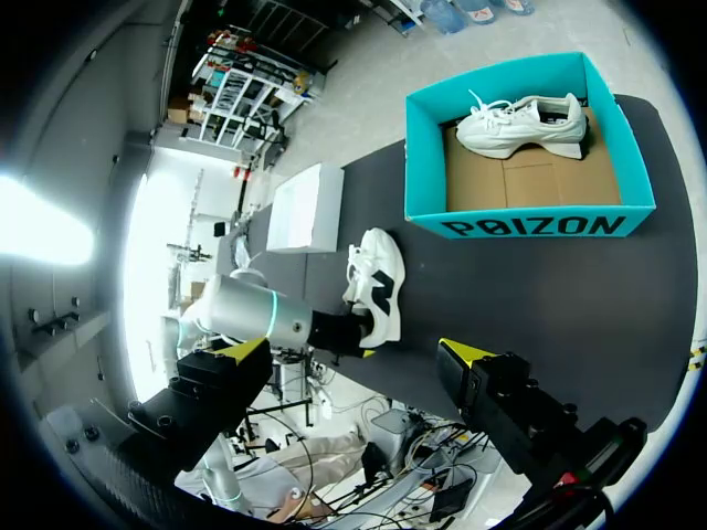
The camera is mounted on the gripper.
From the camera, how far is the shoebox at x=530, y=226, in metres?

0.285 m

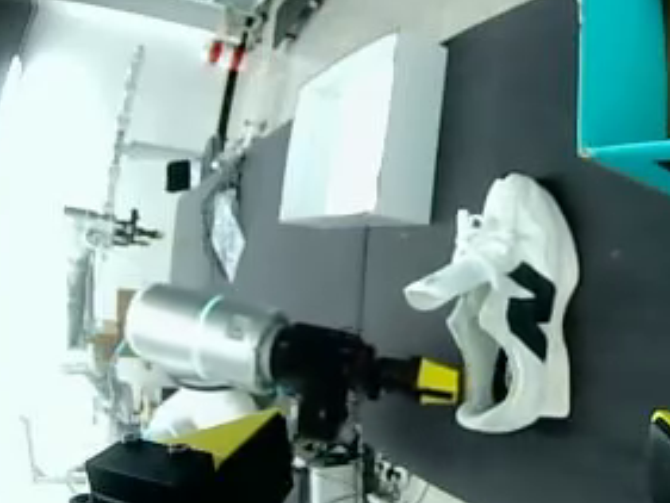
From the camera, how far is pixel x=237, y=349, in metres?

0.523 m

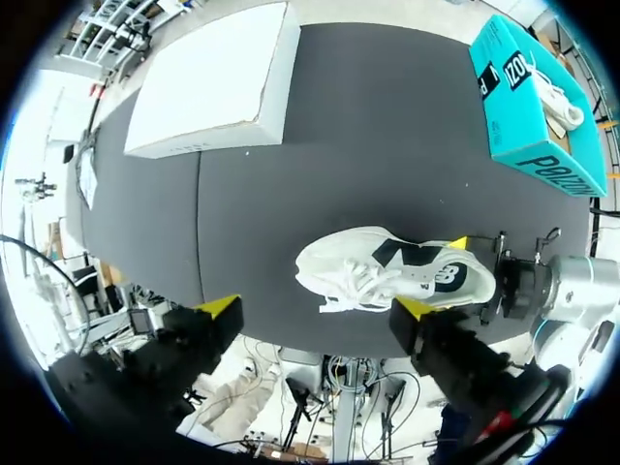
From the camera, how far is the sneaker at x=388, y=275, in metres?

0.234 m

